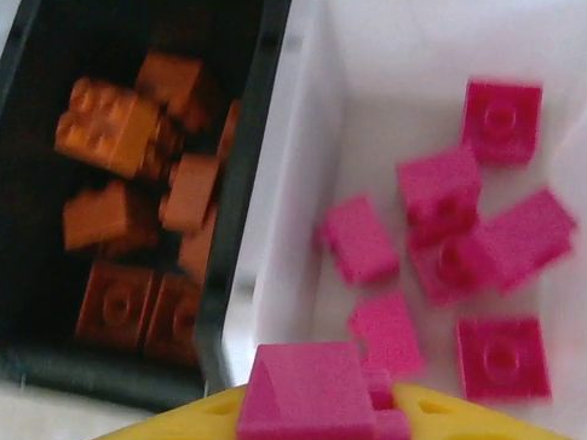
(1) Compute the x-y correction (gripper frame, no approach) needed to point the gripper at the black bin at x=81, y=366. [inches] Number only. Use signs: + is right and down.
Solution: (-3.9, 2.4)
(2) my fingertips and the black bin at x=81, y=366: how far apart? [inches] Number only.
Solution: 5.5
